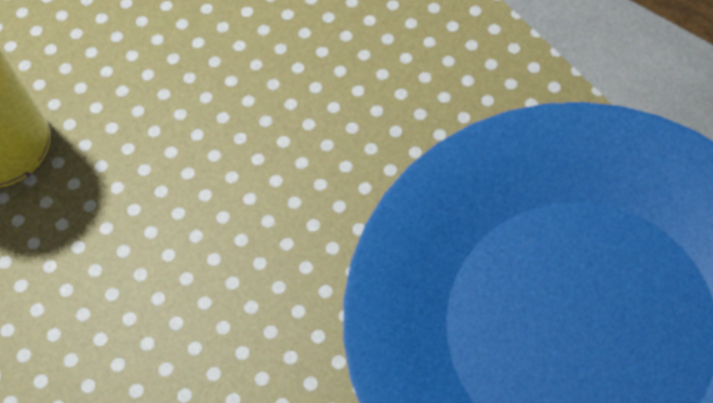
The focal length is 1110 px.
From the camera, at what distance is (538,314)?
53.6 cm

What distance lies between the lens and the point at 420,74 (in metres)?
0.609

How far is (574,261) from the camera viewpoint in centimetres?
54.7

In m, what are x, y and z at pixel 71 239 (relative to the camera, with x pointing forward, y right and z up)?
(0.582, -0.145, -0.019)

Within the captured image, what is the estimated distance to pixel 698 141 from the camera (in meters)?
0.551

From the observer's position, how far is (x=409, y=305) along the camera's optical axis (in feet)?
1.764

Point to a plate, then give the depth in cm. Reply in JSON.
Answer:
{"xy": [587, 322], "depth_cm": 53.3}

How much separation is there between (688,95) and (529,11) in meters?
0.101

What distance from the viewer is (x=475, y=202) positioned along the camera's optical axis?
56.0cm

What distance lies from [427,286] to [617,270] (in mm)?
94

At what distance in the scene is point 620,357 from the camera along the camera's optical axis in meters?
0.523

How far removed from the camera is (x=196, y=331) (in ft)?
1.814

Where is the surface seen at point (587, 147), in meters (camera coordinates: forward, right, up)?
(0.563, 0.118, 0.028)
